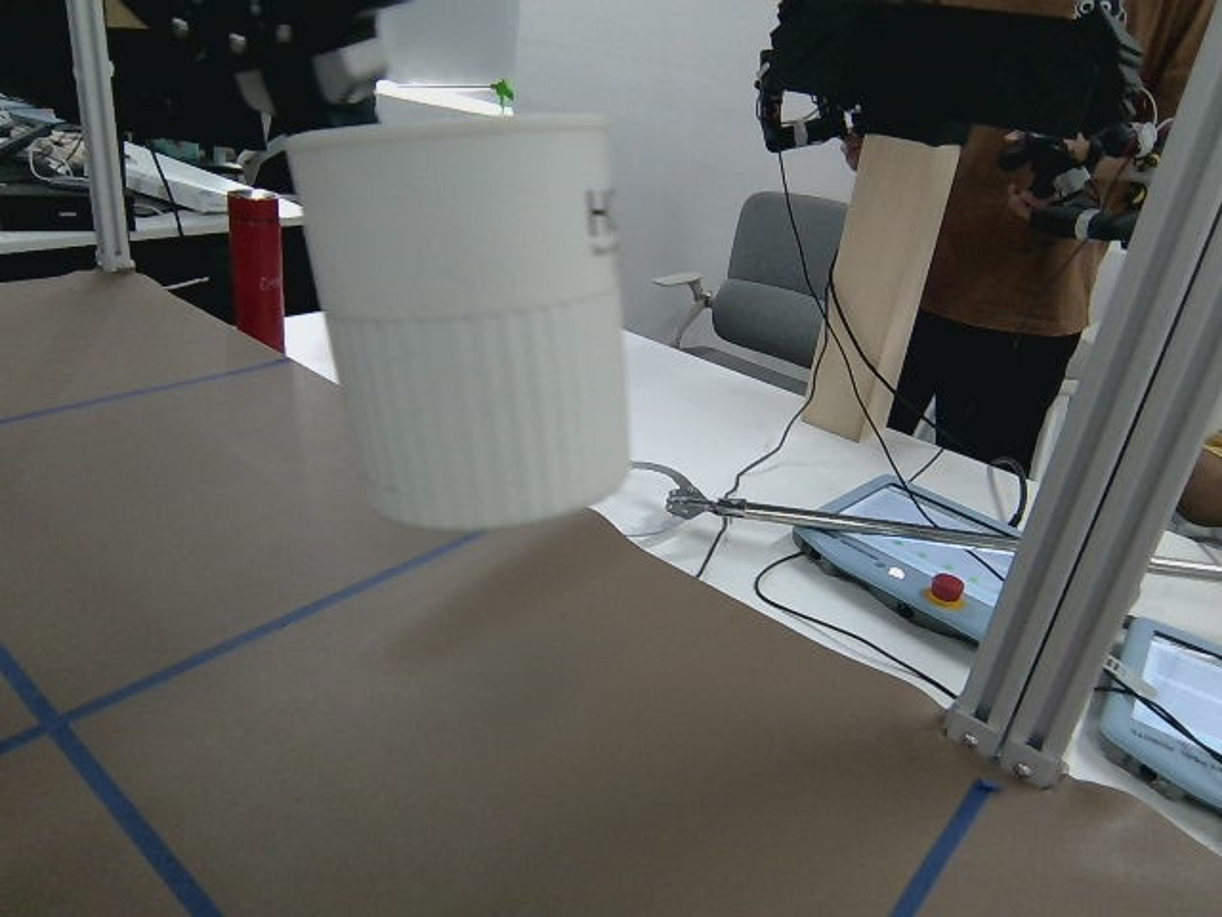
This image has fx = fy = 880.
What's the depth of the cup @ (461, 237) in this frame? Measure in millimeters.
~212 mm
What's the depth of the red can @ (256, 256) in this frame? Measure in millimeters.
~1174 mm
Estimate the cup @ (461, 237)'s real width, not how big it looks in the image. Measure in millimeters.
~79 mm
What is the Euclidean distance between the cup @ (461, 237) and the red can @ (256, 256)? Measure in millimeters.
~1078 mm
